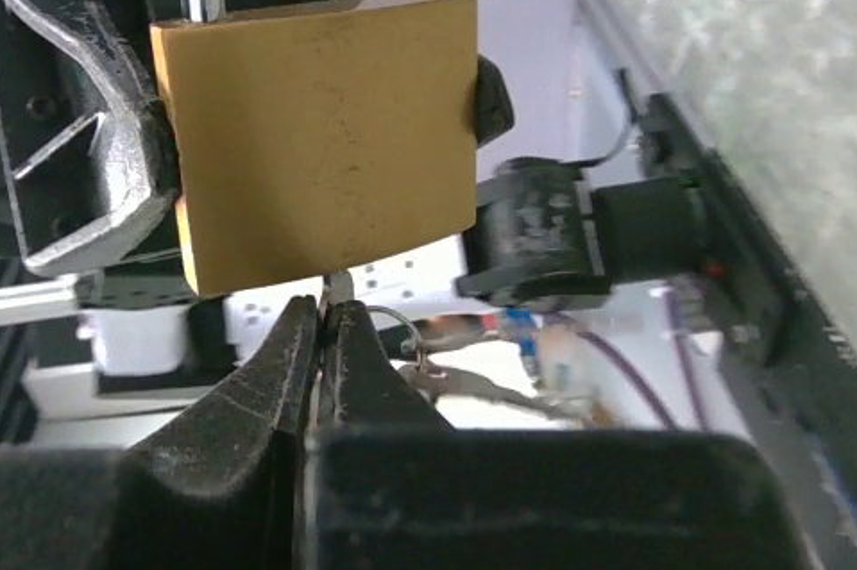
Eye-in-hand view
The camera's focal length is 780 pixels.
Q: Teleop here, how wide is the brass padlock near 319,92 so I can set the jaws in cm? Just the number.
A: 5
